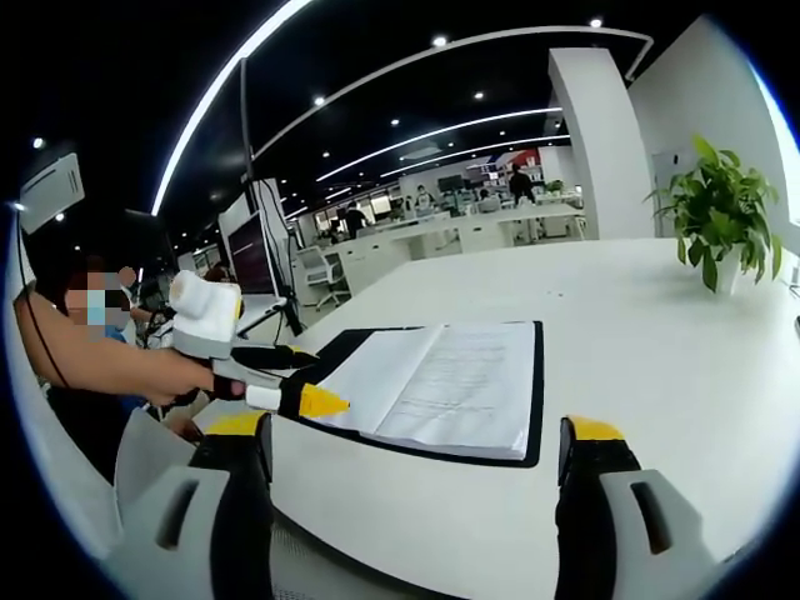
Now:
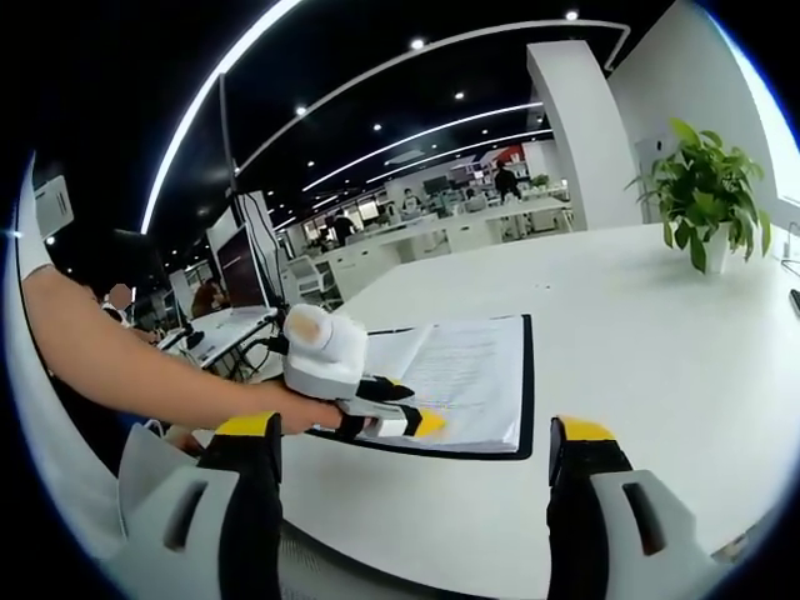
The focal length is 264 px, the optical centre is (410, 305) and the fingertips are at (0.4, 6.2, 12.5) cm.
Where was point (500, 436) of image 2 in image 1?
[509, 443]
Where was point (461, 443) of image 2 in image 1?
[470, 446]
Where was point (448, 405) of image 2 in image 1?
[456, 407]
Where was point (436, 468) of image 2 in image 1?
[442, 470]
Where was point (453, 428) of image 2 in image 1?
[461, 431]
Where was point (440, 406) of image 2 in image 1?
[449, 408]
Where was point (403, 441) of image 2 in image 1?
[409, 442]
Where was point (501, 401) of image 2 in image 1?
[511, 407]
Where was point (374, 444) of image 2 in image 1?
[378, 443]
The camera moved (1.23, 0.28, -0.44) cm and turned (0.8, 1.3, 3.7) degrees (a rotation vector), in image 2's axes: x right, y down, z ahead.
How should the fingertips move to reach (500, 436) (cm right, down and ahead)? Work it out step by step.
Match in image 1: (509, 443)
Lens distortion: too large to triangulate
Estimated depth: about 24.1 cm
Right of the camera: about 9.4 cm
Down from the camera: about 13.7 cm
From the fingertips = (right, down, depth) - fingertips = (9.4, 13.7, 24.1) - (0.4, 6.2, 12.5) = (9.0, 7.5, 11.6) cm
Between the fingers? no
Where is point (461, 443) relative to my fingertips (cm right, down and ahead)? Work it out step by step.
Match in image 1: (470, 446)
Lens distortion: too large to triangulate
Estimated depth: about 25.3 cm
Right of the camera: about 5.5 cm
Down from the camera: about 14.8 cm
From the fingertips = (right, down, depth) - fingertips = (5.5, 14.8, 25.3) - (0.4, 6.2, 12.5) = (5.1, 8.6, 12.8) cm
Between the fingers? no
